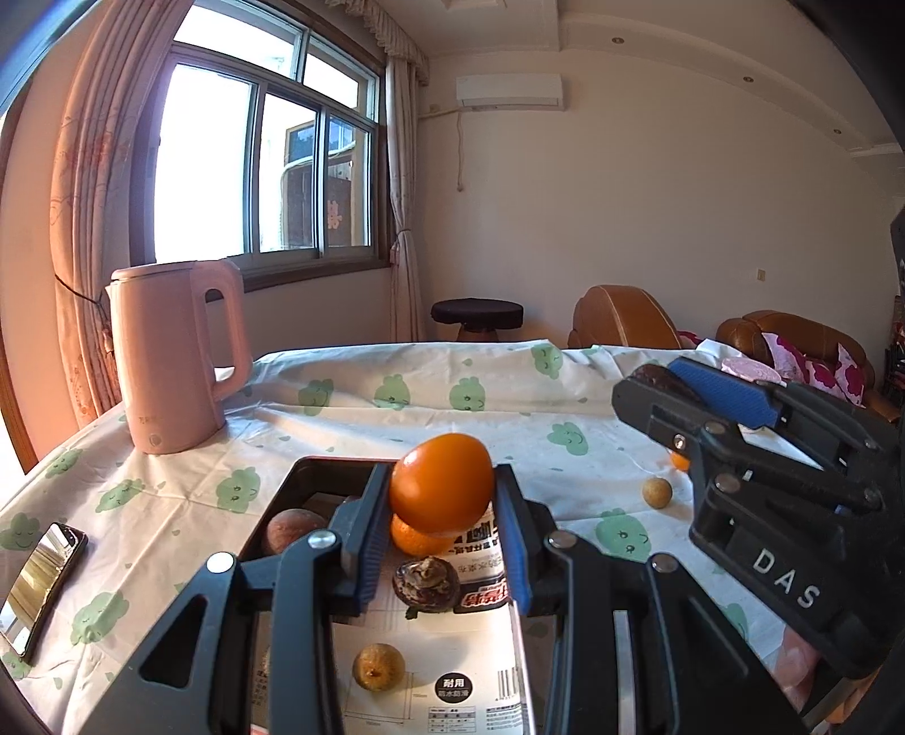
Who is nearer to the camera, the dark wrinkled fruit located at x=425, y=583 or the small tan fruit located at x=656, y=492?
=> the dark wrinkled fruit
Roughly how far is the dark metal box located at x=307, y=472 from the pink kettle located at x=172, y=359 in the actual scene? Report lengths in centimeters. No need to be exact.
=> 22 cm
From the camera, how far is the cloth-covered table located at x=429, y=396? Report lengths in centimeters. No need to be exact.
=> 42 cm
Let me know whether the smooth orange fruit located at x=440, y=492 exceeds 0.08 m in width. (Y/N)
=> N
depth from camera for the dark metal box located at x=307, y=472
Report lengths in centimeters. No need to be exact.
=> 25 cm
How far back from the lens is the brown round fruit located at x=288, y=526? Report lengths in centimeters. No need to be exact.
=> 18 cm
